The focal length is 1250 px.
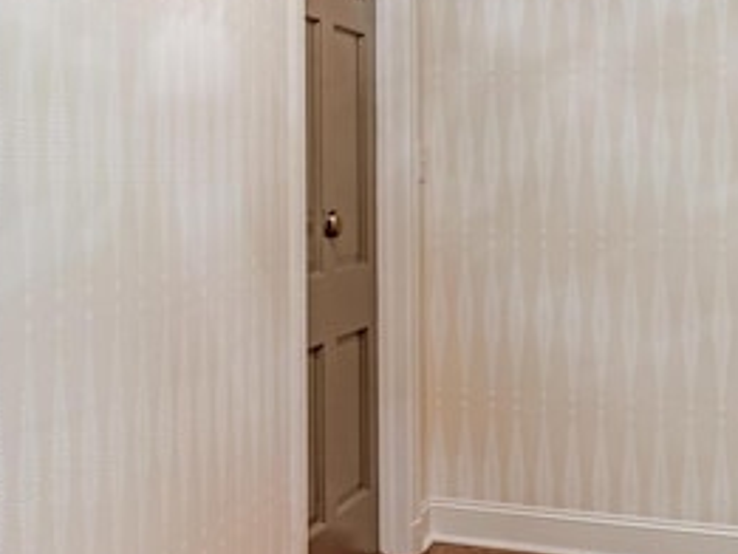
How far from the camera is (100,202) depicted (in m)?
2.16

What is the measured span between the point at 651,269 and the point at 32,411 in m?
2.69

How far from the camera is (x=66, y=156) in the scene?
6.70ft

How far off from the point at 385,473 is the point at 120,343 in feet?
6.72

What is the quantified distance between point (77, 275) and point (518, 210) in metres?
2.45

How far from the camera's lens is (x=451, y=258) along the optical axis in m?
4.40

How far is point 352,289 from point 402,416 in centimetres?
55

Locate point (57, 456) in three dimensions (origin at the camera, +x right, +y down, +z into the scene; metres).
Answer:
(-0.51, 0.30, 2.04)

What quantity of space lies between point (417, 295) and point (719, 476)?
42.9 inches

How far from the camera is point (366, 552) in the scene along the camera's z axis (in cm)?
404

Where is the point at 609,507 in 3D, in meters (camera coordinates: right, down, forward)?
(0.77, 0.74, 4.31)

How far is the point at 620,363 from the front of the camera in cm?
428

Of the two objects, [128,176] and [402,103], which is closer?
[128,176]

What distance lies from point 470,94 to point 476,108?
0.17 ft

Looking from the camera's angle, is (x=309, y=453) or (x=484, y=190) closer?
(x=309, y=453)

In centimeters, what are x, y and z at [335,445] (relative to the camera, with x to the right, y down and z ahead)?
(-11, 49, 372)

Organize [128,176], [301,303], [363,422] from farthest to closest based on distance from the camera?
[363,422], [301,303], [128,176]

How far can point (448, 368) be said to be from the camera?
444cm

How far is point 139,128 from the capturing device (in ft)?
7.53

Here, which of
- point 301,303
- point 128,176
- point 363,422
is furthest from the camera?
point 363,422

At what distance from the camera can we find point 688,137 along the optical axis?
416cm

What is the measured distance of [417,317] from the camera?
13.9ft

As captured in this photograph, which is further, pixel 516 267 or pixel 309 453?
pixel 516 267
